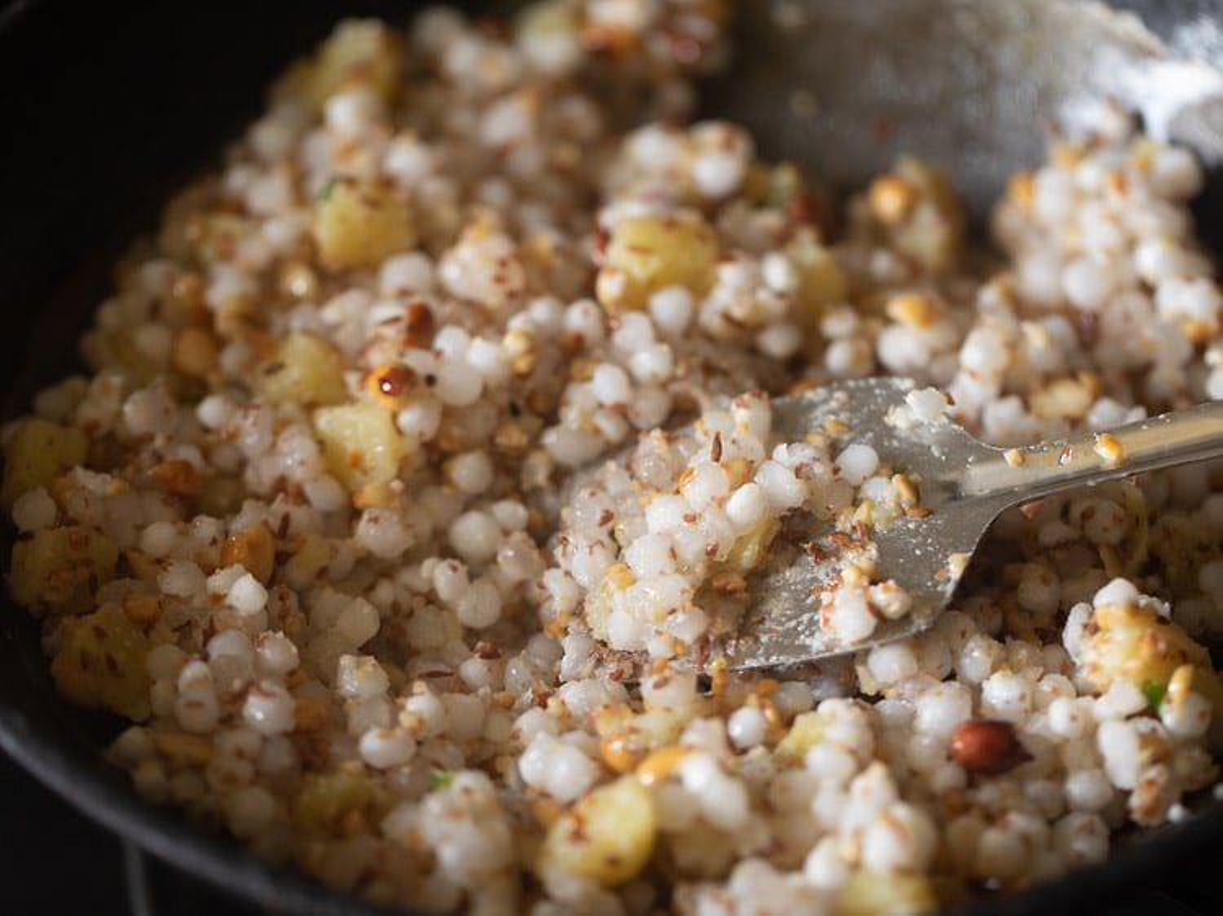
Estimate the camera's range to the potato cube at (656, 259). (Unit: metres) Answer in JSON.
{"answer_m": 0.260}
